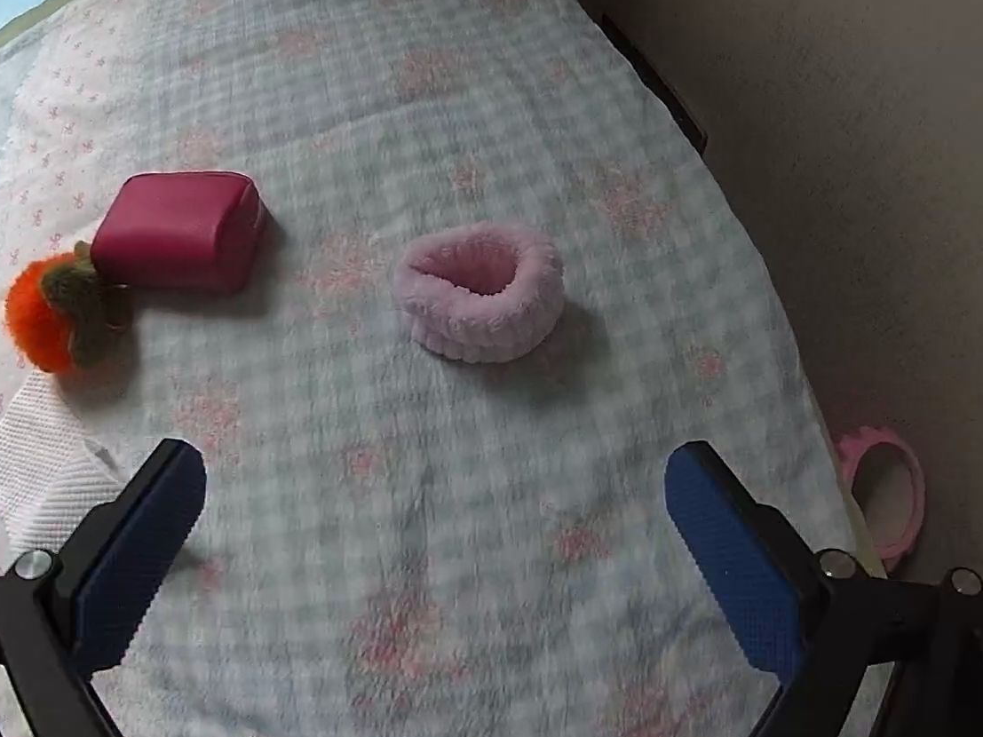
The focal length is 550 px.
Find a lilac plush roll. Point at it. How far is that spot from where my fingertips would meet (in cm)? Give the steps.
Where the fingertips would meet: pixel (437, 442), depth ≈ 12.9 cm
Lilac plush roll: pixel (477, 291), depth ≈ 24.7 cm
Ahead = object depth − fingertip depth = 24.7 − 12.9 = 11.8 cm
Right of the fingertips ≈ 1.9 cm
Down from the fingertips ≈ -3.7 cm
Total distance = √(ahead² + right² + down²) = √(11.8² + 1.9² + (-3.7)²) = 12.5 cm
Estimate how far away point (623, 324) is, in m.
0.26
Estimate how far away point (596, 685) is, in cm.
18.2
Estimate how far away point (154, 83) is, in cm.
39.7
